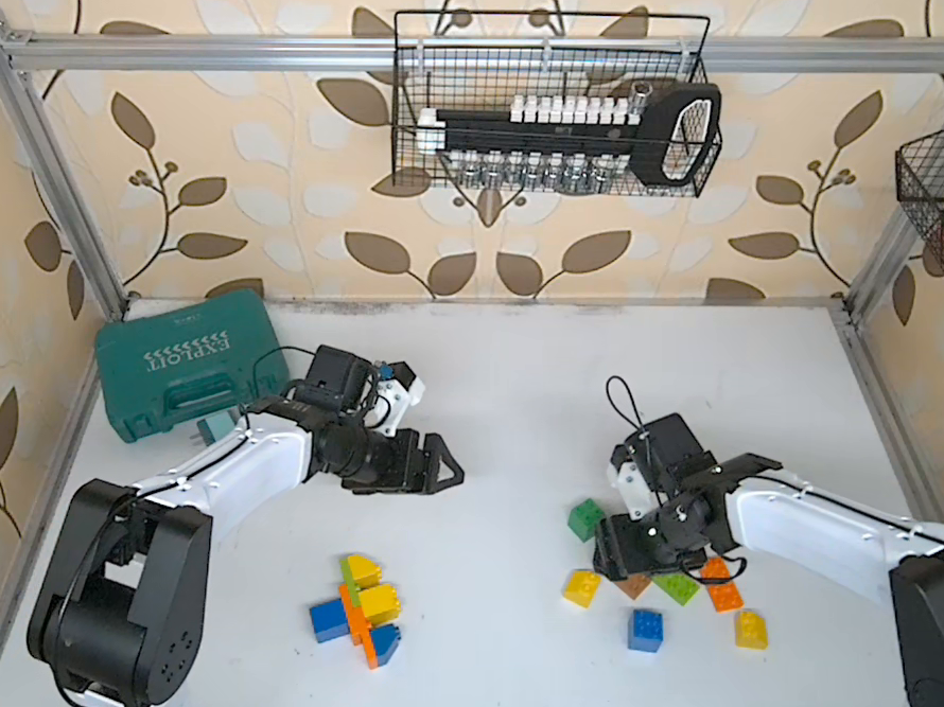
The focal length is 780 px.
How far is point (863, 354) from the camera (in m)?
1.215
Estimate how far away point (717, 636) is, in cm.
89.1
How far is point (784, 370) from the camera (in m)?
1.162
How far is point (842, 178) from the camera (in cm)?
108.8
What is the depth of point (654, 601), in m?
0.922
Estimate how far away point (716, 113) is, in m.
0.831
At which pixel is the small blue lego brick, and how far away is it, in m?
(330, 620), 0.884 m
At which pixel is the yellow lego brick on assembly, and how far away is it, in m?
(381, 603), 0.896 m
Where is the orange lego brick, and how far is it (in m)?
(362, 629), 0.872 m
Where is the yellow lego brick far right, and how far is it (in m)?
(751, 629), 0.878 m
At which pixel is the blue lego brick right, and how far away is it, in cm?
(644, 626), 86.4 cm
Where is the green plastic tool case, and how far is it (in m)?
(163, 372), 1.089 m
